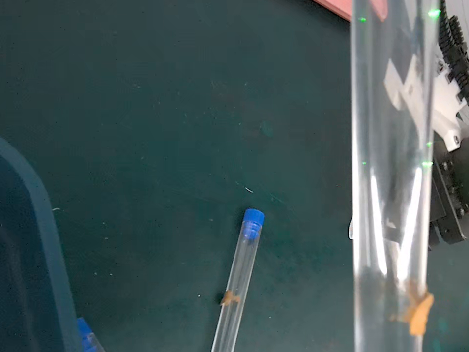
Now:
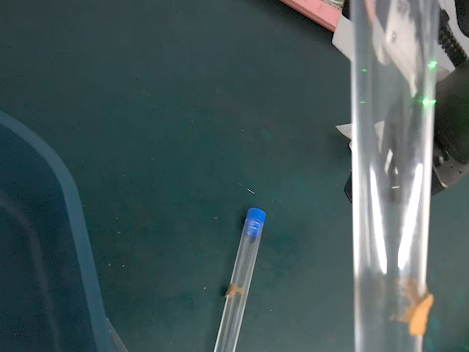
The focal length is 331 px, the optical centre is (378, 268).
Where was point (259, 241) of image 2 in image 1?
[257, 244]
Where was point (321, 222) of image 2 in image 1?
[323, 222]
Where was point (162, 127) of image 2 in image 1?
[153, 122]
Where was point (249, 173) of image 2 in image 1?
[247, 170]
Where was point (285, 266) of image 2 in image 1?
[285, 269]
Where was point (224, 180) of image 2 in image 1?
[220, 178]
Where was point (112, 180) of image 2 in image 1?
[98, 182]
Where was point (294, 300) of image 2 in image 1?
[294, 305]
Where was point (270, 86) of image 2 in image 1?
[270, 76]
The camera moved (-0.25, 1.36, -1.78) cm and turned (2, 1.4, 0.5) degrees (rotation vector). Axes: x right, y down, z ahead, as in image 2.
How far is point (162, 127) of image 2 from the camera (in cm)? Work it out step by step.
Match in image 1: (153, 122)
Lens distortion: small, but non-square pixels can throw off triangulation
Depth ≈ 26.3 cm
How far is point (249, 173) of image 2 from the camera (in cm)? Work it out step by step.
Match in image 1: (247, 170)
Lens distortion: small, but non-square pixels can throw off triangulation
Depth ≈ 30.3 cm
